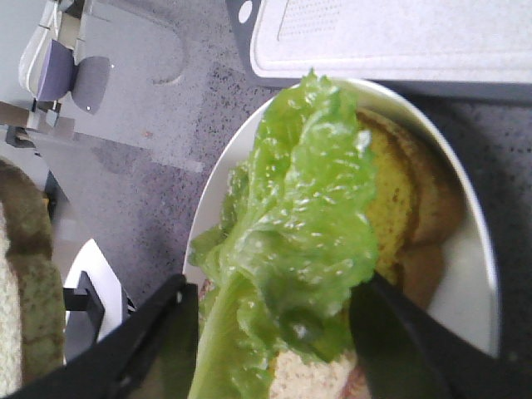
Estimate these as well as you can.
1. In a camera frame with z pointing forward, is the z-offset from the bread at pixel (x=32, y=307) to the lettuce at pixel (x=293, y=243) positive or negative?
negative
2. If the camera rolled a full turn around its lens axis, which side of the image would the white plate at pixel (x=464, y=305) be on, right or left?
right
